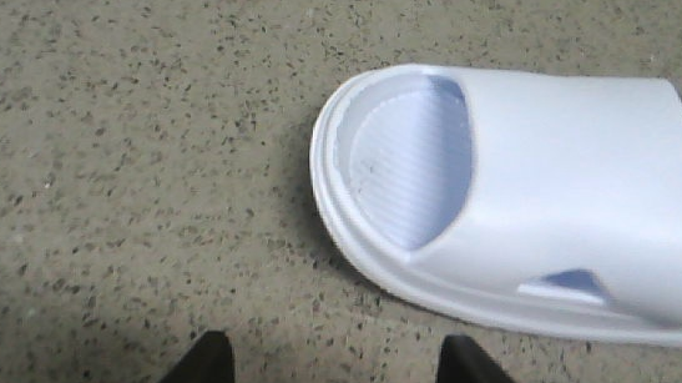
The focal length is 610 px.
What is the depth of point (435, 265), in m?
0.189
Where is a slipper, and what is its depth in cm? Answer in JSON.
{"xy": [530, 202], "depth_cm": 19.1}
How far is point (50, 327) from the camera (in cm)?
17.5
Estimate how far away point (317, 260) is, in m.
0.210
